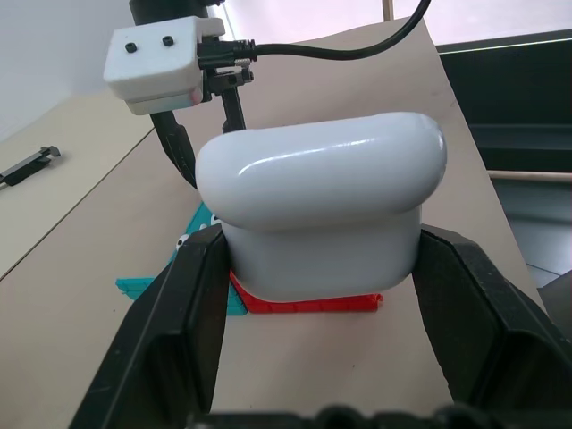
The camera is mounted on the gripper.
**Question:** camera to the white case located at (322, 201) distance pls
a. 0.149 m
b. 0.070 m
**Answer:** b

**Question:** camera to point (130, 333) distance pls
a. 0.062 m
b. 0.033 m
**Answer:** a

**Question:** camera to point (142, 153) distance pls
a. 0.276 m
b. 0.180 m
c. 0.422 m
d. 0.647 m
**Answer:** c

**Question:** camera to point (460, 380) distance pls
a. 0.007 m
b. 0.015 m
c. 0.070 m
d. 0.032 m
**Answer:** c

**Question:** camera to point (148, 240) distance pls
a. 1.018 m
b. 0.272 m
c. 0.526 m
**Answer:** b

